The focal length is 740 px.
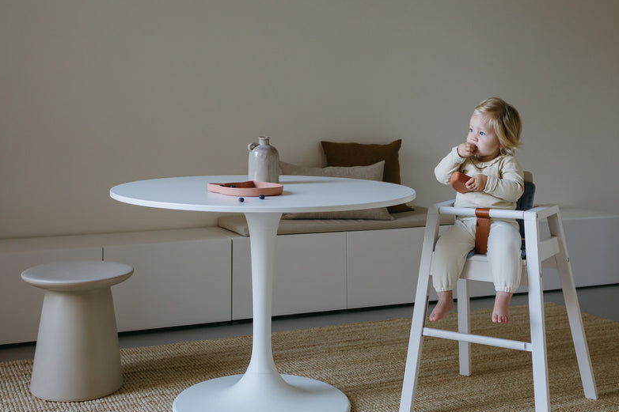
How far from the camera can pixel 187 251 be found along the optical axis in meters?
3.42

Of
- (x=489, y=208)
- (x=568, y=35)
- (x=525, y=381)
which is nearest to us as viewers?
(x=489, y=208)

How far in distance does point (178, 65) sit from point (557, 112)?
8.38 ft

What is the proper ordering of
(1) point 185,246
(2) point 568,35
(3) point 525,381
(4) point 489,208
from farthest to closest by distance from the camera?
1. (2) point 568,35
2. (1) point 185,246
3. (3) point 525,381
4. (4) point 489,208

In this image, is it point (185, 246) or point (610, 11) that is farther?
point (610, 11)

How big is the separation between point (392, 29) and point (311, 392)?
8.38 feet

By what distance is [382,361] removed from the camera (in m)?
2.92

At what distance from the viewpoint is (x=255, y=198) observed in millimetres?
2149

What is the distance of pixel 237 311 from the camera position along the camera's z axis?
139 inches

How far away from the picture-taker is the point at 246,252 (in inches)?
139

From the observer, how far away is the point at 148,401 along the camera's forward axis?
247 cm

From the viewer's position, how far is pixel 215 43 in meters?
3.90

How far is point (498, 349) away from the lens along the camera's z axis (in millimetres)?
3101

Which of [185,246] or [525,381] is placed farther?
[185,246]

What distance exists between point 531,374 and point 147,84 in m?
2.29

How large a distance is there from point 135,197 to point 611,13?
4.08m

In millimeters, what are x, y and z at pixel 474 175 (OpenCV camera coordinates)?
(508, -93, 2312)

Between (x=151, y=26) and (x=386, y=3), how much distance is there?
1417 mm

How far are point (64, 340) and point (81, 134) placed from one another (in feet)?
4.83

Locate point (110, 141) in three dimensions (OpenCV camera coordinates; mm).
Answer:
(-1010, -330, 3706)

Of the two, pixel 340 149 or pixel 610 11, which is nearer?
pixel 340 149

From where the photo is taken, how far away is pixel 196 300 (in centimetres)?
345

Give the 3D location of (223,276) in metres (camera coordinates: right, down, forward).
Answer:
(-0.41, 0.33, 3.50)
